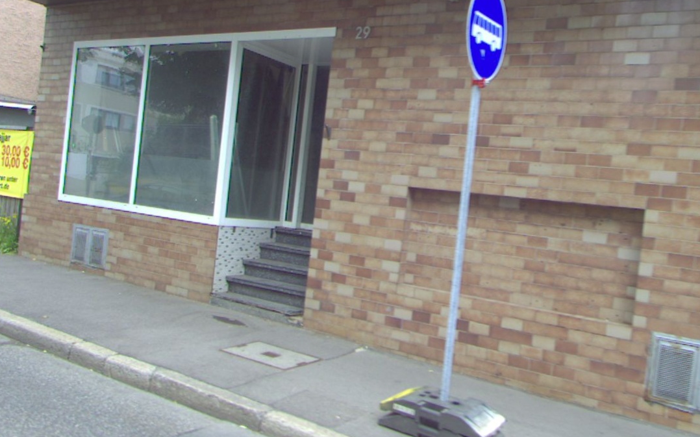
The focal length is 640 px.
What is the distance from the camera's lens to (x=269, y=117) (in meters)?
8.22

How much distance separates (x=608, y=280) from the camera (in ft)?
17.0

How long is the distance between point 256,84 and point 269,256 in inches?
79.9

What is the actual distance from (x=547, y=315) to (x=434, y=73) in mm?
2414

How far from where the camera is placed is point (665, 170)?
4836 mm

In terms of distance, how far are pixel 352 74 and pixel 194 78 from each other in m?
5.89

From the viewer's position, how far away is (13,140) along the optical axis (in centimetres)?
1050

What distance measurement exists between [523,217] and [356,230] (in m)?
1.74

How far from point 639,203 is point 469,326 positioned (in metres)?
1.81

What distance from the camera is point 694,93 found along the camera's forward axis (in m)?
4.74

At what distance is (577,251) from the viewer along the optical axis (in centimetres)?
533

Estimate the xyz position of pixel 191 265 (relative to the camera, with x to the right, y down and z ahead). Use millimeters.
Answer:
(-1887, 551, 7906)

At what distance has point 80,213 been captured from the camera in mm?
9236

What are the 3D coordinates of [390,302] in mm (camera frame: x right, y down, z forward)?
(402, 787, 6226)

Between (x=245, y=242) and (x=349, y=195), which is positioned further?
(x=245, y=242)

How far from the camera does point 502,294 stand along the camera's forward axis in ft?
18.6

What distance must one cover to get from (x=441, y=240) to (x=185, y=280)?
3.42m

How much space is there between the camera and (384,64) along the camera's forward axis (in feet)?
20.9

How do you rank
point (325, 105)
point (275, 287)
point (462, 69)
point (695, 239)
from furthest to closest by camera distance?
point (325, 105) > point (275, 287) > point (462, 69) > point (695, 239)

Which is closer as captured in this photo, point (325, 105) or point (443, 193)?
point (443, 193)

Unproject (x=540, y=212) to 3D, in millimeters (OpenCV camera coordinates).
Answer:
(1687, -48, 5531)

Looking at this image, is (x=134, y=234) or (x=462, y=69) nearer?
(x=462, y=69)

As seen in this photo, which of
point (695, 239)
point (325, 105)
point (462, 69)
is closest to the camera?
point (695, 239)
